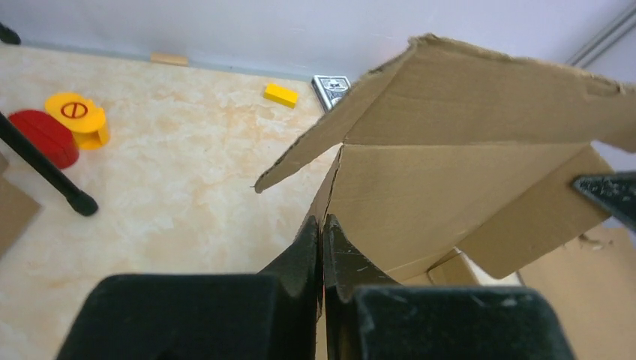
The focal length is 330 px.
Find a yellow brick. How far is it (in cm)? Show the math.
Position in the image: (277, 94)
Edge pixels: (265, 89), (296, 100)
Apparent size = √((296 − 265)² + (100 − 89)²) = 33 px
Actual size ≈ 5.0 cm
Depth = focal length × actual size / apparent size = 330 × 5.0 / 33 = 50.0 cm
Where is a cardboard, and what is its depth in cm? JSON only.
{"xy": [466, 124], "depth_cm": 15.7}
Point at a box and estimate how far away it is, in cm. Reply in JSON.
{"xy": [19, 206], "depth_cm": 28.6}
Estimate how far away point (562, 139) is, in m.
0.232
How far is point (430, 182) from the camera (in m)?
0.200
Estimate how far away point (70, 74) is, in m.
0.407
